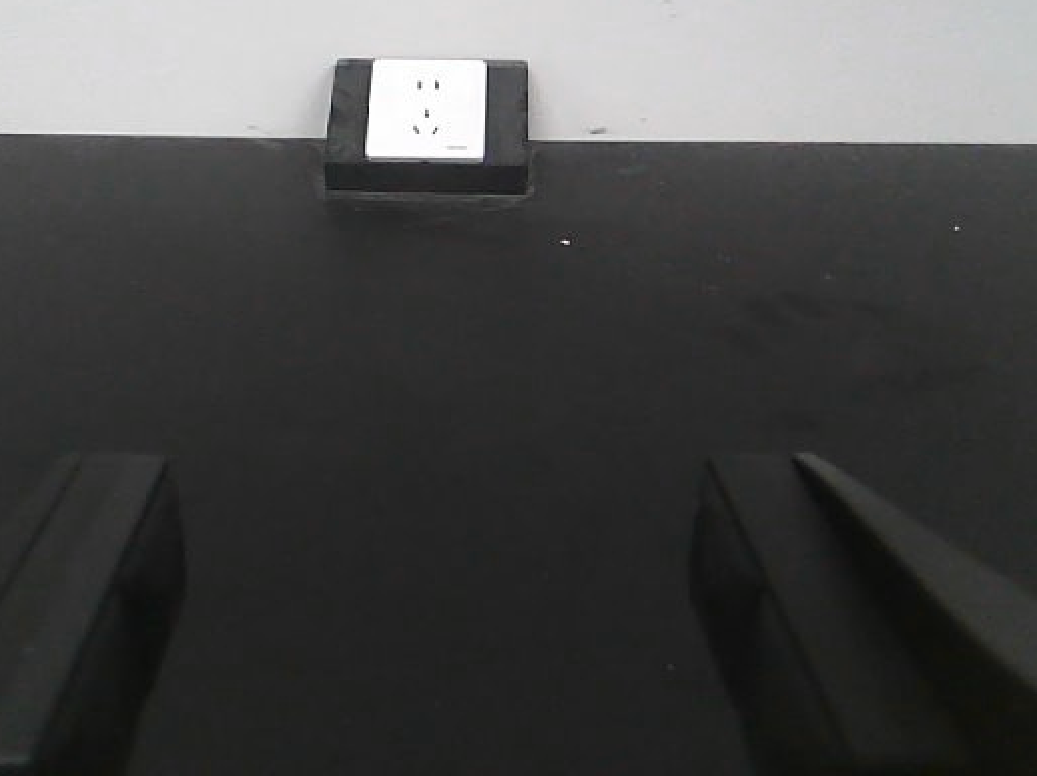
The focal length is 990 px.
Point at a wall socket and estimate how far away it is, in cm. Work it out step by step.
Location: (428, 105)
Opposite edges: (370, 110), (486, 112)
Span in pixels = √((486 − 370)² + (112 − 110)²) = 116 px
True span ≈ 8.5 cm
Depth = focal length × true span / span in pixels = 990 × 8.5 / 116 = 72.5 cm
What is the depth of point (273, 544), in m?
0.454
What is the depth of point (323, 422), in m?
0.523
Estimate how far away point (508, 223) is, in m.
0.689
